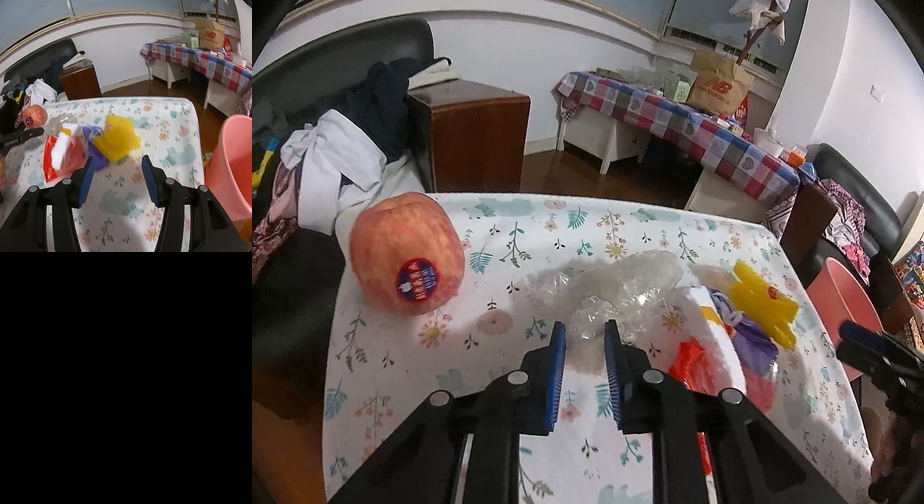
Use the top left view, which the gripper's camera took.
The depth of the red packet at column 59, row 155 is 17.6 cm.
Along the camera's viewing axis, point column 125, row 87 is 147.4 cm out.
The picture puts point column 80, row 221 at a depth of 12.3 cm.
